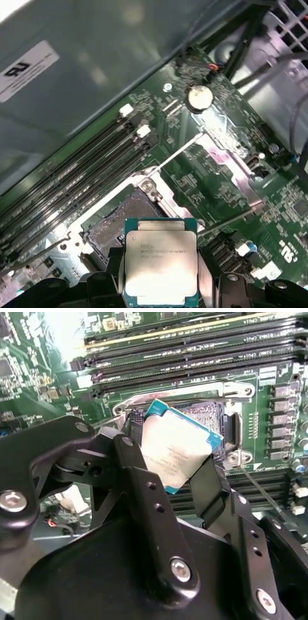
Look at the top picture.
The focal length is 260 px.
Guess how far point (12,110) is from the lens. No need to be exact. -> ~11 cm
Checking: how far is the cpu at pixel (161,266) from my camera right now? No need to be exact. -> ~15 cm
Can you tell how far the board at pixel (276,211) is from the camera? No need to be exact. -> ~21 cm
